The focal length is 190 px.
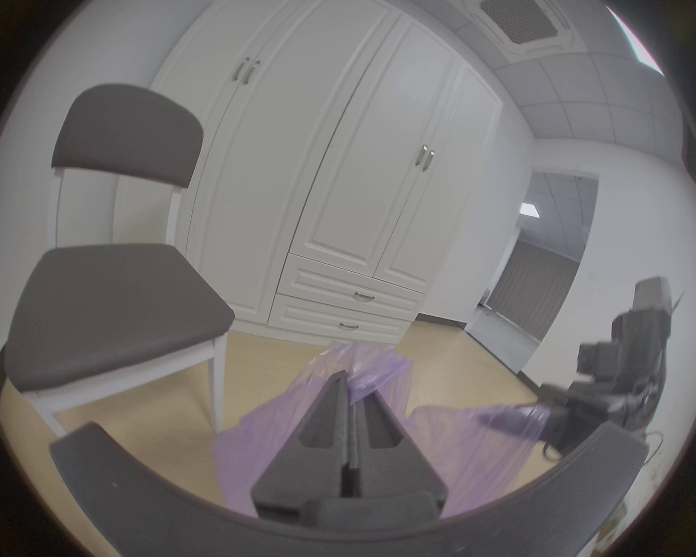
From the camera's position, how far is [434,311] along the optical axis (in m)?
1.959

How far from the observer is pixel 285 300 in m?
0.800

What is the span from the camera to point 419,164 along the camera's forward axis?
723 millimetres

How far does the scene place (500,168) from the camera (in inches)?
58.10

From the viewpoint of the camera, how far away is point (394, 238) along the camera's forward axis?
32.88 inches

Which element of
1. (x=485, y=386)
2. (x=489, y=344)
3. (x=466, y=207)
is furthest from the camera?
(x=489, y=344)

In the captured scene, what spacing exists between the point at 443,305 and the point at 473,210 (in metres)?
1.055

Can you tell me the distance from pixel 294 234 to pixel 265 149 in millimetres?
332

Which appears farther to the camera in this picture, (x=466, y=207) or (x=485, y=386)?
(x=485, y=386)

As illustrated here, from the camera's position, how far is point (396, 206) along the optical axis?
2.542ft

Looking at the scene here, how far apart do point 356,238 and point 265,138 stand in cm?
52.1

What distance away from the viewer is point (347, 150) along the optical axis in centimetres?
62.4

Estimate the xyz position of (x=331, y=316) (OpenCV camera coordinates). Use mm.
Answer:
(-77, 179, 904)

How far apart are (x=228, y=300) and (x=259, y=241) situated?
298mm

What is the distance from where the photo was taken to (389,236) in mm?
825

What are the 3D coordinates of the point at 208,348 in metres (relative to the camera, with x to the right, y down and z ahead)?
(-0.238, 0.119, 0.265)

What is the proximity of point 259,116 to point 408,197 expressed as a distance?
679 millimetres

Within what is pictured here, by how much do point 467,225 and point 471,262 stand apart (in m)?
0.448

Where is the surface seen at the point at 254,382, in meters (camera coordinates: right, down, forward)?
(-0.349, 0.387, 0.604)

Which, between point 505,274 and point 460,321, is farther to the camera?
point 505,274

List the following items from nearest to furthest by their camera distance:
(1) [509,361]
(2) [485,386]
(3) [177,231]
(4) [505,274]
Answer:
(3) [177,231] < (2) [485,386] < (1) [509,361] < (4) [505,274]

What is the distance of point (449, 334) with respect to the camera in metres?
1.933

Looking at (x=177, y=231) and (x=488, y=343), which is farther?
(x=488, y=343)
